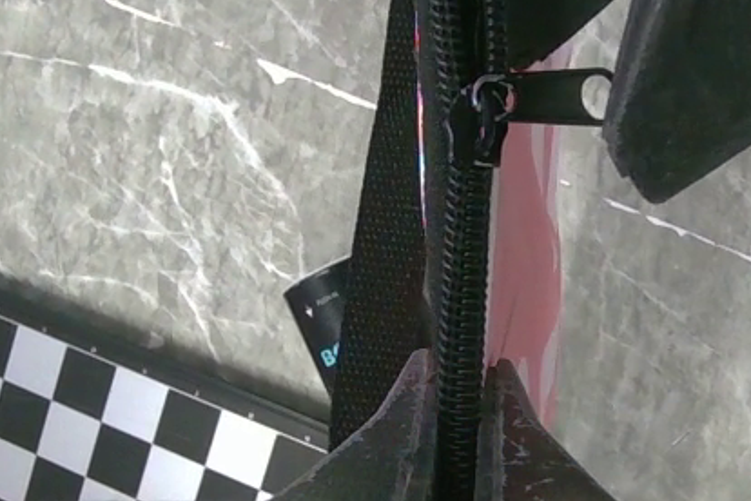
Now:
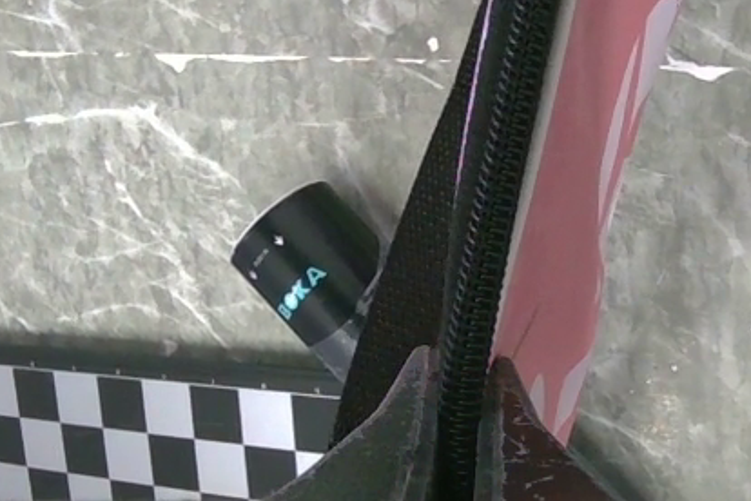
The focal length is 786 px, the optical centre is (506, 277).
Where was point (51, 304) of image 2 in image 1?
[38, 253]
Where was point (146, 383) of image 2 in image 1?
[121, 372]
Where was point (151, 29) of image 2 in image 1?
[262, 34]
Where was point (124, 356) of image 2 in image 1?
[101, 334]
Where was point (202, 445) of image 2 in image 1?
[158, 453]
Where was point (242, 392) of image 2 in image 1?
[225, 415]
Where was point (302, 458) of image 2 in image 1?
[263, 499]
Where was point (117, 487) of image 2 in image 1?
[41, 466]
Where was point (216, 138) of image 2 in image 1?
[289, 160]
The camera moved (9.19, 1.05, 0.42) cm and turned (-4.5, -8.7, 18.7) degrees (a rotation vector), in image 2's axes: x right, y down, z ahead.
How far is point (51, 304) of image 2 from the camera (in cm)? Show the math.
Same point in image 1: (38, 253)
Lens distortion: small
Corrected for the turn = (38, 253) rotated by (4.5, 8.7, -18.7) degrees = (192, 318)
Parallax in x = 192 − 51 = 141 px
Pixels from centre = 192 − 506 = -314 px
Depth = (focal length × move right − pixels from centre × move ahead) / parallax = (786 × 9.19 − (-314) × 0.42) / 141 = (7223.34 − (-131.88)) / 141 = 7355.22 / 141 = 52.2 cm
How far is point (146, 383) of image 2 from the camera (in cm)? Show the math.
Same point in image 1: (121, 372)
Lens distortion: small
Corrected for the turn = (121, 372) rotated by (4.5, 8.7, -18.7) degrees = (298, 399)
Parallax in x = 298 − 146 = 152 px
Pixels from centre = 298 − 506 = -208 px
Depth = (focal length × move right − pixels from centre × move ahead) / parallax = (786 × 9.19 − (-208) × 0.42) / 152 = (7223.34 − (-87.36)) / 152 = 7310.7 / 152 = 48.1 cm
